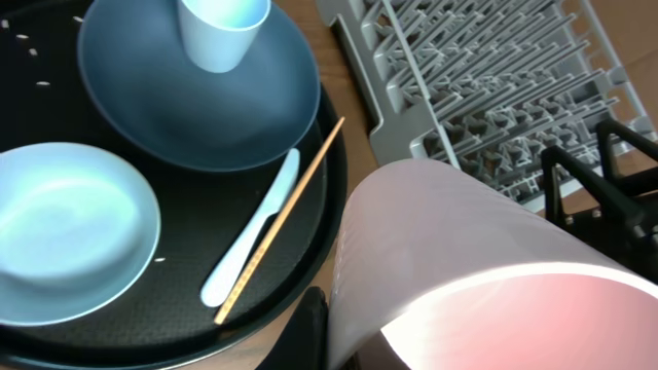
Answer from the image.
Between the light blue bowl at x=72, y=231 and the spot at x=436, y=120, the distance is 328 millimetres.
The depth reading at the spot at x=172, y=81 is 322 millimetres.
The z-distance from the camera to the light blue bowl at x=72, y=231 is 255 millimetres.
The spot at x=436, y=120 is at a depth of 329 millimetres.
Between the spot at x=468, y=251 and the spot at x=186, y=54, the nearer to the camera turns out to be the spot at x=468, y=251.
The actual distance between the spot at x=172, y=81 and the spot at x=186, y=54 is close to 34 millimetres.
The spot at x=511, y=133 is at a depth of 515 millimetres.
